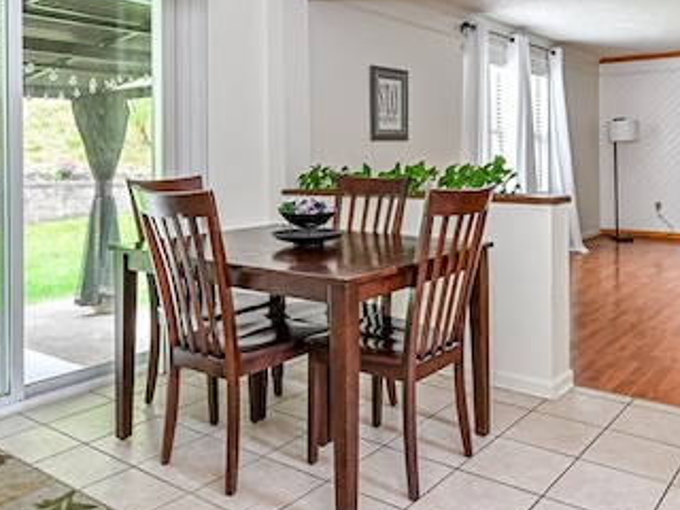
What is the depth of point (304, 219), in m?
2.967
